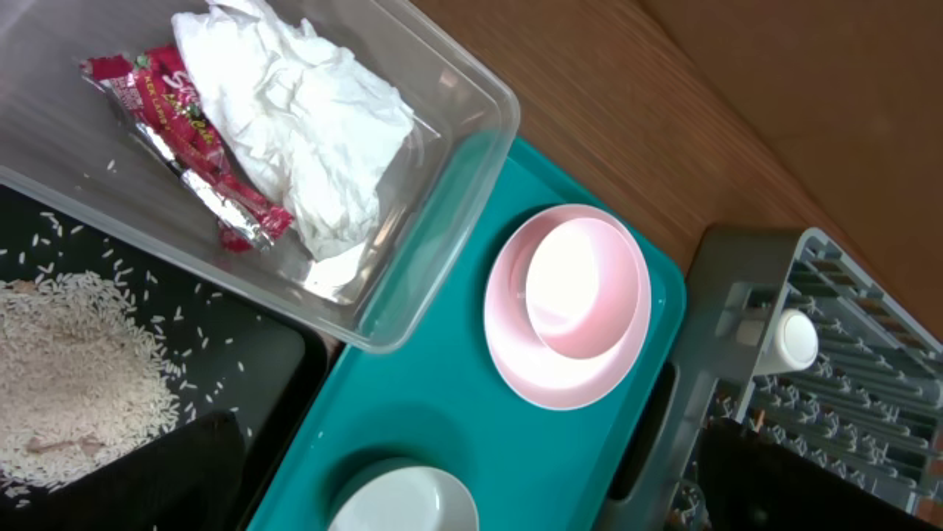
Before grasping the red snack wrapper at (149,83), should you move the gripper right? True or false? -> false
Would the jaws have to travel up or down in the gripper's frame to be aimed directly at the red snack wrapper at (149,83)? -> Shift up.
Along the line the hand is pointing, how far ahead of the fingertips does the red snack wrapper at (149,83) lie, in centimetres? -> 22.0 centimetres more.
